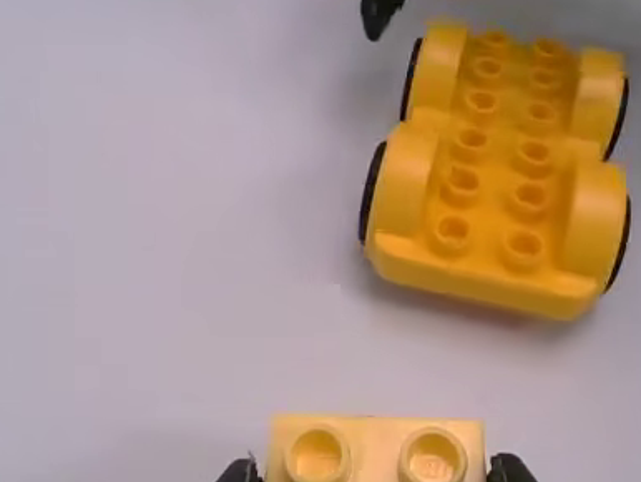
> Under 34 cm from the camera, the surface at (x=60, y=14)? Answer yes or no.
yes
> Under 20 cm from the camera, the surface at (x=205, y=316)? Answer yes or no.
yes
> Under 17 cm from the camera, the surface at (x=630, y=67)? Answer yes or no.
no
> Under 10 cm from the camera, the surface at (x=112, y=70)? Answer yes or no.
no
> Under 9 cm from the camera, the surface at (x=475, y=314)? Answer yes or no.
no
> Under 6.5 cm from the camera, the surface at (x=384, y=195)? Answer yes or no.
no
